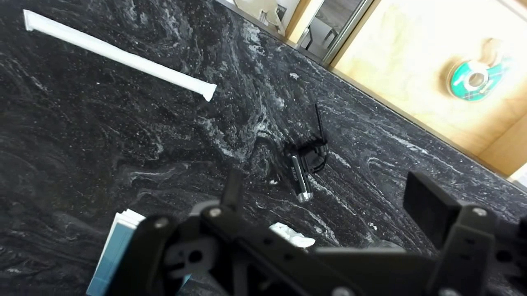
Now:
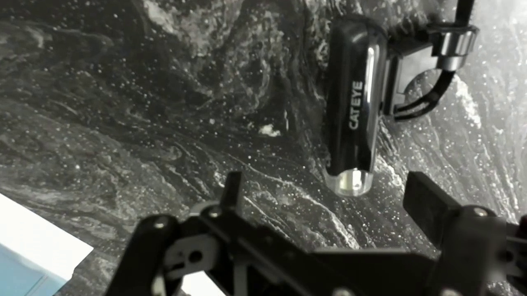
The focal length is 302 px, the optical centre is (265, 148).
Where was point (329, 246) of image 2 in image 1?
[312, 226]
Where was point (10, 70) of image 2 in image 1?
[175, 178]
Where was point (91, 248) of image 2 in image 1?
hidden
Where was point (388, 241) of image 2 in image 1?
[338, 219]
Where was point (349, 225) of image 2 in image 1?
[317, 214]
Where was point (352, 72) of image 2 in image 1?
[290, 164]
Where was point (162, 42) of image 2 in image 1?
[229, 159]
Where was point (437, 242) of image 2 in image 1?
on the gripper
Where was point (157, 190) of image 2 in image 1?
hidden
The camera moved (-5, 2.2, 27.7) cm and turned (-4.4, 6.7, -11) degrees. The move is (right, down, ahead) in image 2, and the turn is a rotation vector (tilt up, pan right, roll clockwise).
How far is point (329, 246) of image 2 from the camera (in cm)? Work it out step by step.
In image 1: (312, 226)
Lens distortion: small
Corrected for the turn = (312, 226) rotated by (4.4, -6.7, 11) degrees = (263, 205)
Disparity in x = 263 - 329 = -66 px
Pixels from centre = 263 - 265 = -2 px
Depth = (focal length × move right - pixels from centre × move ahead) / disparity = (302 × (-5) - (-2) × 27.7) / (-66) = (-1510 - (-55.4)) / (-66) = -1454.6 / (-66) = 22.0 cm
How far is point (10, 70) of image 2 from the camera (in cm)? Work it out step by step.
In image 1: (175, 178)
Lens distortion: small
Corrected for the turn = (175, 178) rotated by (4.4, -6.7, 11) degrees = (133, 134)
Disparity in x = 133 - 10 = 123 px
Pixels from centre = 133 - 265 = -132 px
Depth = (focal length × move right - pixels from centre × move ahead) / disparity = (302 × (-5) - (-132) × 27.7) / 123 = (-1510 - (-3656.4)) / 123 = 2146.4 / 123 = 17.5 cm
